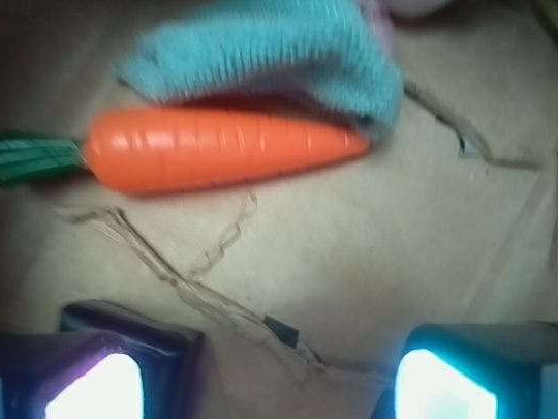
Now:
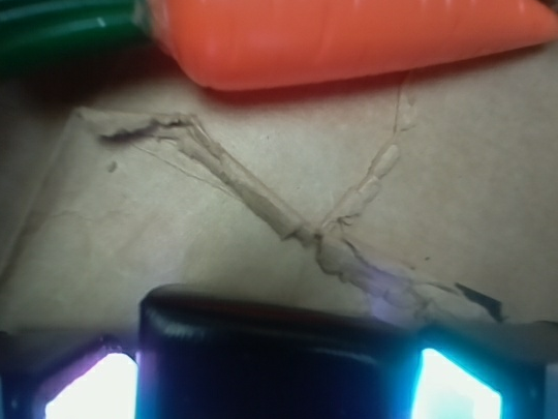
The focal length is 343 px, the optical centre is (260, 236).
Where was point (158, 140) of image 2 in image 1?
[98, 220]
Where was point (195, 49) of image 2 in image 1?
[104, 180]
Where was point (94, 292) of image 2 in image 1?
[59, 302]
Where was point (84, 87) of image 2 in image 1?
[61, 186]
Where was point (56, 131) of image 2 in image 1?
[45, 211]
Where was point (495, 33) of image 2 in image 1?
[294, 159]
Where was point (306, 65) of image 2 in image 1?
[167, 186]
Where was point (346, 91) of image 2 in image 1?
[209, 191]
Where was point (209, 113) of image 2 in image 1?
[128, 205]
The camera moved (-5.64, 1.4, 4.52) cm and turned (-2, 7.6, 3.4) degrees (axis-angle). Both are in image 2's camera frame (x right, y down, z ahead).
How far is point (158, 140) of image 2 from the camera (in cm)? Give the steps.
Same point in image 1: (98, 220)
Lens distortion: small
Corrected for the turn = (98, 220) rotated by (2, -7.6, -3.4) degrees = (37, 218)
Parallax in x = 37 - 158 = -121 px
Pixels from centre = 37 - 260 = -223 px
Depth = (focal length * move right - pixels from centre * move ahead) / parallax = (343 * (-5.64) - (-223) * 4.52) / (-121) = (-1934.52 - (-1007.96)) / (-121) = -926.56 / (-121) = 7.7 cm
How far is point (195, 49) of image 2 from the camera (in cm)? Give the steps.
Same point in image 1: (104, 180)
Lens distortion: small
Corrected for the turn = (104, 180) rotated by (2, -7.6, -3.4) degrees = (40, 175)
Parallax in x = 40 - 195 = -155 px
Pixels from centre = 40 - 260 = -220 px
Depth = (focal length * move right - pixels from centre * move ahead) / parallax = (343 * (-5.64) - (-220) * 4.52) / (-155) = (-1934.52 - (-994.4)) / (-155) = -940.12 / (-155) = 6.1 cm
